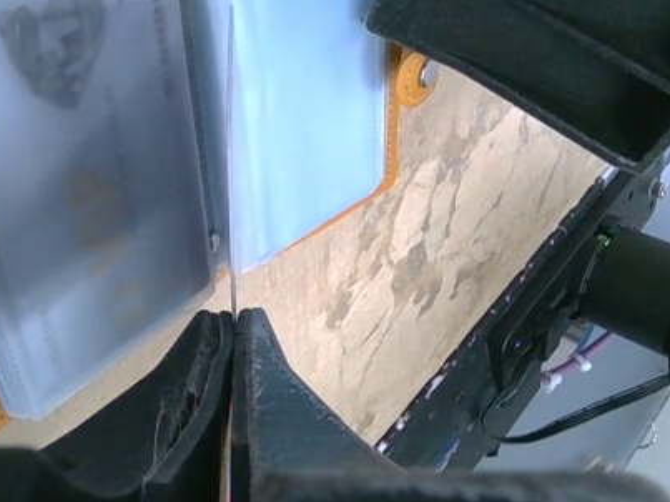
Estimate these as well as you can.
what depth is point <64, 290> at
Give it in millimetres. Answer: 153 mm
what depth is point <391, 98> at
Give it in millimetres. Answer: 224 mm
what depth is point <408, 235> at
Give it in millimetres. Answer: 291 mm
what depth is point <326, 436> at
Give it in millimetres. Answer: 83 mm
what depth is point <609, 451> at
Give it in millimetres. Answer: 670 mm
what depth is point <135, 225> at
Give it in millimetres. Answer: 162 mm
